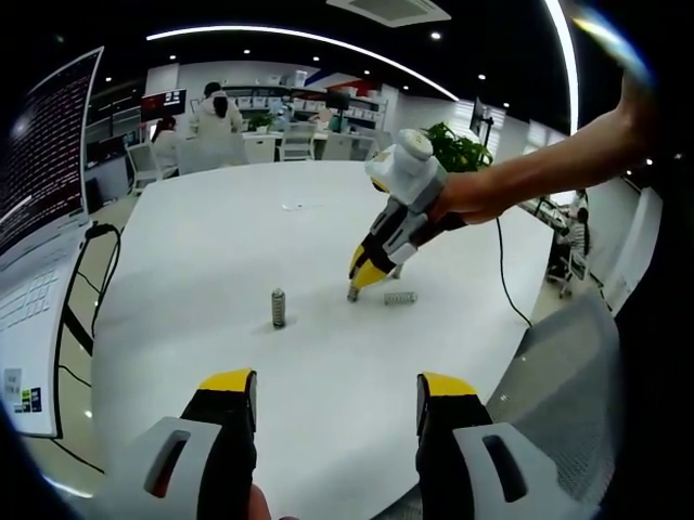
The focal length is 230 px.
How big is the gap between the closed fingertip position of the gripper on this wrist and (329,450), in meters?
0.122

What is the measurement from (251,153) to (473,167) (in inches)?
103.13

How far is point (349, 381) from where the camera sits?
0.232 metres

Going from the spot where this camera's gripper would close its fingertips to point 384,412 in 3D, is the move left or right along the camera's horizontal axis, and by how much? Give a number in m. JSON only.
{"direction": "right", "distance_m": 0.041}

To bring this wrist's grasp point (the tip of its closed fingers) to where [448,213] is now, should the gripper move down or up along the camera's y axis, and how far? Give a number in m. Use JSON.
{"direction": "up", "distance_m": 0.126}

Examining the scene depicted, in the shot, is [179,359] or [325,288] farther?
[325,288]

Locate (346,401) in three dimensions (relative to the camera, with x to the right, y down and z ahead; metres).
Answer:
(0.005, 0.137, 0.212)

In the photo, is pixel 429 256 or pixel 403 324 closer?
pixel 403 324

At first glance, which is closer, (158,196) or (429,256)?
(429,256)

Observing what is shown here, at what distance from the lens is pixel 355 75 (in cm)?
459.0

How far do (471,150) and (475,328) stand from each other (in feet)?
2.413

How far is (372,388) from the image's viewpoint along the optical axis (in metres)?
0.228

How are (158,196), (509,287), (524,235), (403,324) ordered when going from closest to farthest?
1. (403,324)
2. (509,287)
3. (158,196)
4. (524,235)

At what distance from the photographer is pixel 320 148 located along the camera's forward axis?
9.831 feet

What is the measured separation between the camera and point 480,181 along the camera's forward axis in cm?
21.0

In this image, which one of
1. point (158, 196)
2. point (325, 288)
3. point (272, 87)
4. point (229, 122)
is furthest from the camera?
point (272, 87)

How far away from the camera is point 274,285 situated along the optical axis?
33.7 cm

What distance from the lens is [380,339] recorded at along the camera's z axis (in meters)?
0.285

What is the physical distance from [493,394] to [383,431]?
0.167 m

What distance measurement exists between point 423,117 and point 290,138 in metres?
4.875

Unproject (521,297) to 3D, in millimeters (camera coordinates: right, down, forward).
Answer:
(414, 63, 409)

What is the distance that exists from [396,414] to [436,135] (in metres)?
0.972

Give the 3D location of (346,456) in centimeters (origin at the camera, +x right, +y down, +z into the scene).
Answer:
(0.5, 17.4, 16.2)

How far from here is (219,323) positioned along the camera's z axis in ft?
0.865

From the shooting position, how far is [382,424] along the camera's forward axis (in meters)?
0.194

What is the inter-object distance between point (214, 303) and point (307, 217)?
32.7 centimetres

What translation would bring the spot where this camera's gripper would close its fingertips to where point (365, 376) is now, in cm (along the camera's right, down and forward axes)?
(2.4, 6.2, 12.4)
